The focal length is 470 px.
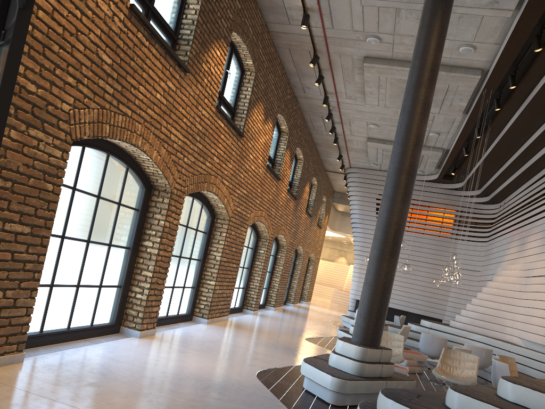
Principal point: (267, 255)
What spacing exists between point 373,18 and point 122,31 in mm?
5119

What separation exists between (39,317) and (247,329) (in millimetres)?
5475

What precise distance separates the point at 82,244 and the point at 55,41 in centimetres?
240

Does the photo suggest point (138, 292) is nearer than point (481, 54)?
Yes

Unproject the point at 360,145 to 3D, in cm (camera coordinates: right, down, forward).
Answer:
(319, -375, 1598)

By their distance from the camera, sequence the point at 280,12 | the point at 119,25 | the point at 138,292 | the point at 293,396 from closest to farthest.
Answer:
1. the point at 119,25
2. the point at 293,396
3. the point at 138,292
4. the point at 280,12

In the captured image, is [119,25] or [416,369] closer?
[119,25]

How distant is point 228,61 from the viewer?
8613 millimetres

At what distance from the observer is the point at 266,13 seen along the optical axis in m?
8.95

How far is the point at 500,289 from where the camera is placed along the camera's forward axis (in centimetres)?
1213

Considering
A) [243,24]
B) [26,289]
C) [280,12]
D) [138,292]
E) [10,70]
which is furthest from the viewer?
[280,12]

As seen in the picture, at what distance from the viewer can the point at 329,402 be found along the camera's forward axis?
5.53m

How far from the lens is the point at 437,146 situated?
14.4 meters

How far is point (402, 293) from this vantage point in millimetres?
18232

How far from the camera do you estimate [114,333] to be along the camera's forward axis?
6.80 metres

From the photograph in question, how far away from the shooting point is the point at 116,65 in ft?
16.6

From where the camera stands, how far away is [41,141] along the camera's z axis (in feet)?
14.0

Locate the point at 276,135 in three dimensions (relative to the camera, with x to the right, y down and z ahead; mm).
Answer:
(259, -3300, 12878)

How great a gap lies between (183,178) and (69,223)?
2201mm

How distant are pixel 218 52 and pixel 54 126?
3893 mm

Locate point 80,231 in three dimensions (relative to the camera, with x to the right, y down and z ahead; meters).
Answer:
(-2.25, -0.28, 5.64)

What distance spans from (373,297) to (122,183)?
364cm

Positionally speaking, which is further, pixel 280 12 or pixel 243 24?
pixel 280 12
